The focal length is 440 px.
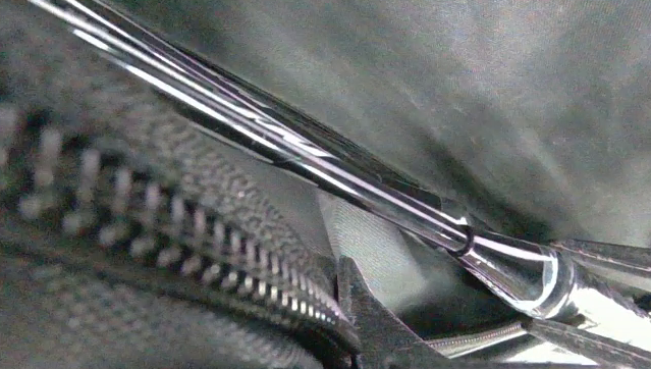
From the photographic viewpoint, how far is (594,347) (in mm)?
127

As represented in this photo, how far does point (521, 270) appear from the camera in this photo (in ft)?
0.444

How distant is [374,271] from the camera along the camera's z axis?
18.5 centimetres

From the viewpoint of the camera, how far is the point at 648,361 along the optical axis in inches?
4.60
